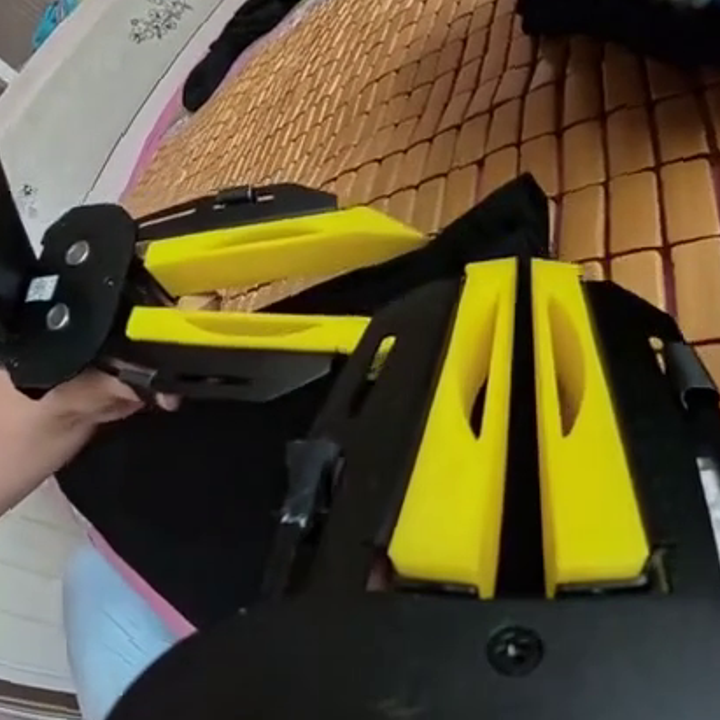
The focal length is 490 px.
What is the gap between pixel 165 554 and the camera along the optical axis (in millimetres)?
382

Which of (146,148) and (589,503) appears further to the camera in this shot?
(146,148)

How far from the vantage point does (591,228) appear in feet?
0.615

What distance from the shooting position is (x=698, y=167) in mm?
155

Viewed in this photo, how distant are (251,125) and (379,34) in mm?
287

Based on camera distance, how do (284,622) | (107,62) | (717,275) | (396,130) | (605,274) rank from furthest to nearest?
1. (107,62)
2. (396,130)
3. (605,274)
4. (717,275)
5. (284,622)

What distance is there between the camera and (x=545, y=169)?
0.219 metres

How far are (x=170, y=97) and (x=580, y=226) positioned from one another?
1.806m

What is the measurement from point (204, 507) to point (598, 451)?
0.334 meters

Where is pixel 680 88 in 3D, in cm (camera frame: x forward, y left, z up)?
(16.9, -14.4, 12.5)

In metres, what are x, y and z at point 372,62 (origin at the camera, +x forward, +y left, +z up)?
(0.459, 0.003, 0.306)

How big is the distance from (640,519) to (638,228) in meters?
0.153

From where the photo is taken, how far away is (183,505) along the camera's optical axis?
0.377 meters

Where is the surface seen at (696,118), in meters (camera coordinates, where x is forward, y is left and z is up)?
(0.160, -0.143, 0.104)

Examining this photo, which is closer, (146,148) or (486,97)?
(486,97)

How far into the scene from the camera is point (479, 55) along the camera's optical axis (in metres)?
0.318

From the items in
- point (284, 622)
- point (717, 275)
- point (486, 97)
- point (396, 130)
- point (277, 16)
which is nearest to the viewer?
point (284, 622)

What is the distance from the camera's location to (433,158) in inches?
11.73

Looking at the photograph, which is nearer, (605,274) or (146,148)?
(605,274)

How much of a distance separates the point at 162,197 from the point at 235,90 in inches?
10.01

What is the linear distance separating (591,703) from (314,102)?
60.0 centimetres

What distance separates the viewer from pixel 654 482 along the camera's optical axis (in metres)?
0.062

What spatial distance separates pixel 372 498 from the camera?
7.3 centimetres
